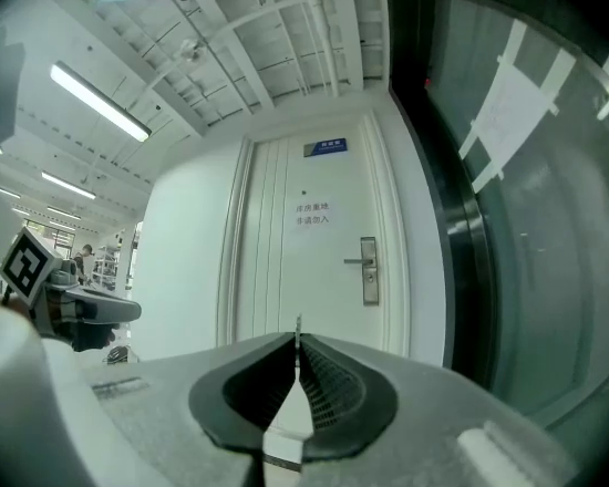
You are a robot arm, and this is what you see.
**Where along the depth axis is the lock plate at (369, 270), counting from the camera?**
77.7 centimeters

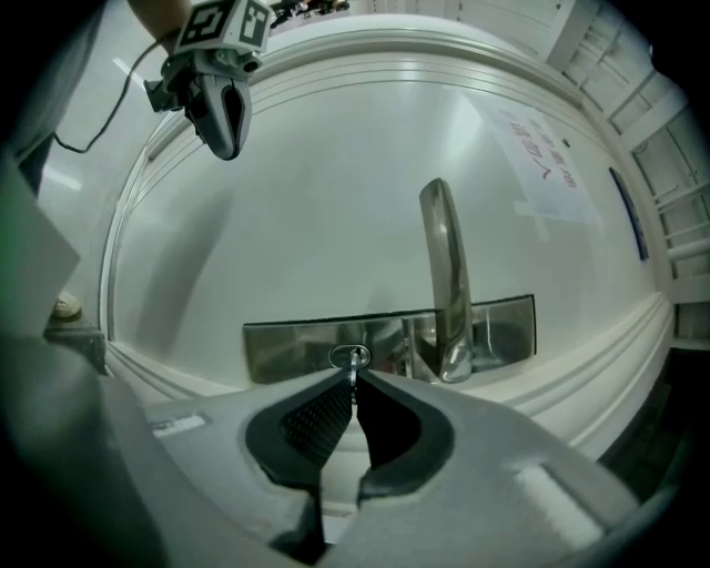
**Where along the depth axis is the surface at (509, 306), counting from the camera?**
13.6 centimeters

